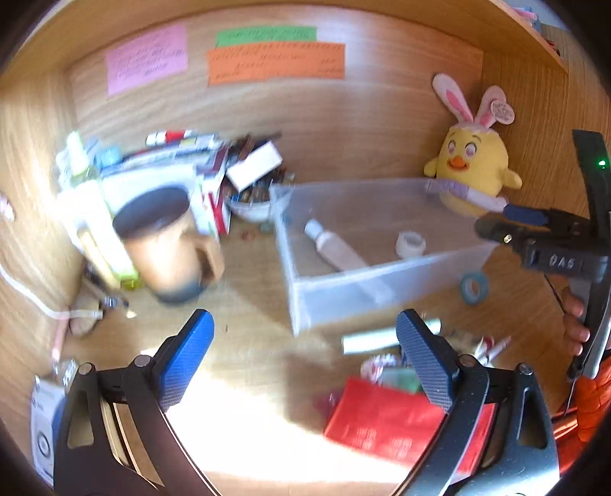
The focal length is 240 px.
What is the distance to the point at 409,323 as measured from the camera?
9.3cm

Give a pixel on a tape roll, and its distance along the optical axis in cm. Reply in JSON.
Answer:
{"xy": [411, 244], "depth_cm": 29.0}

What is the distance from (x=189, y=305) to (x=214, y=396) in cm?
11.4

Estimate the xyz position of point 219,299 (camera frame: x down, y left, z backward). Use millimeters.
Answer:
(61, 98, -251)

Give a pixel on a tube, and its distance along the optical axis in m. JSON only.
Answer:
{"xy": [336, 248], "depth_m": 0.287}

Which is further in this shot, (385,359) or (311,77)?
(311,77)

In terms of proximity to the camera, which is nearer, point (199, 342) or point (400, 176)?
point (199, 342)

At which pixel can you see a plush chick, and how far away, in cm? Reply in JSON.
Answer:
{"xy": [474, 171], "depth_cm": 29.7}

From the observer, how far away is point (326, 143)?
36.9 cm

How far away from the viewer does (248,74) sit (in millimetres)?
269

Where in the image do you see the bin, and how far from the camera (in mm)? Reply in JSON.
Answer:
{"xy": [366, 282], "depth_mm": 190}

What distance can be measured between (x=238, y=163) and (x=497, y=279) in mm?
407

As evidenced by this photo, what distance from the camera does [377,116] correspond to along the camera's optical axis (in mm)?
349

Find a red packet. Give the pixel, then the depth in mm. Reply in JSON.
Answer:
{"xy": [386, 424], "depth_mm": 120}

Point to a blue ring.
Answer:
[474, 287]

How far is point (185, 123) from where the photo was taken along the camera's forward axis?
29.5 centimetres

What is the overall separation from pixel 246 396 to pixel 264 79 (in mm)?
395

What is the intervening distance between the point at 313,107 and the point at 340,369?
35.9 centimetres

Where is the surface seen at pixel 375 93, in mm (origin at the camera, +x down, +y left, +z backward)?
(-257, -119, -320)

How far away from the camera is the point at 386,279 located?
0.19 m

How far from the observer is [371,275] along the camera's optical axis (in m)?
0.18

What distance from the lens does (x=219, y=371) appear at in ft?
0.61
